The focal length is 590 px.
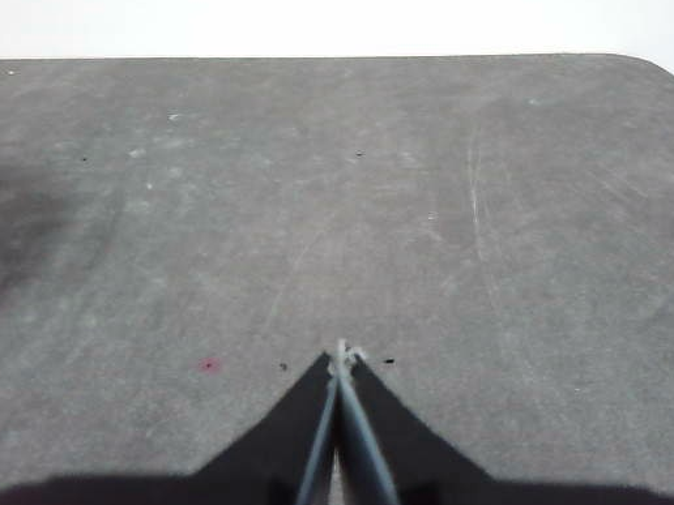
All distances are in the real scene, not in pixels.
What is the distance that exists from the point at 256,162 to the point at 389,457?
41.5 cm

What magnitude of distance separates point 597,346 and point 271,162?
28.6 centimetres

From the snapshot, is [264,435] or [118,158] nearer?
[264,435]

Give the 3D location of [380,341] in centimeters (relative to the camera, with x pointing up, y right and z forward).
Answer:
(-4.6, 2.3, 30.6)

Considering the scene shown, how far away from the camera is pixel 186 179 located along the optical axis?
455mm

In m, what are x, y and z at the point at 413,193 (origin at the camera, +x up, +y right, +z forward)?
(0.044, 0.057, 0.437)

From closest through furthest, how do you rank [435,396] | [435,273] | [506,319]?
[435,396] < [506,319] < [435,273]

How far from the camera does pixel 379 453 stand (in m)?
0.086

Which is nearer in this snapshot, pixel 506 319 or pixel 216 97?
pixel 506 319

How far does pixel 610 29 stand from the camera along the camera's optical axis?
0.721 meters

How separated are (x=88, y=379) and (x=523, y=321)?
223 millimetres

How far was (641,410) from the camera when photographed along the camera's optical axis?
10.54 inches

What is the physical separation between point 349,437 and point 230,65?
650 millimetres

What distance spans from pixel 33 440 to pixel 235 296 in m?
0.122

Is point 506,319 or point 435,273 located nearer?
point 506,319

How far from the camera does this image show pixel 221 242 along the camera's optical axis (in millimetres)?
383

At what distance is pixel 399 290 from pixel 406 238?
0.056 m

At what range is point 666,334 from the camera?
310 millimetres

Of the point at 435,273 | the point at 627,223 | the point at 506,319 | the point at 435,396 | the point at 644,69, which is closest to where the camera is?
the point at 435,396

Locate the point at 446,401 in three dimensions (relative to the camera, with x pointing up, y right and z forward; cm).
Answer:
(-6.9, 5.1, 27.3)

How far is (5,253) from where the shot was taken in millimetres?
370

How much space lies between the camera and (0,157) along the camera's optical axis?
1.581ft

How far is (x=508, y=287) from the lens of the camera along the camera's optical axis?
0.343 m
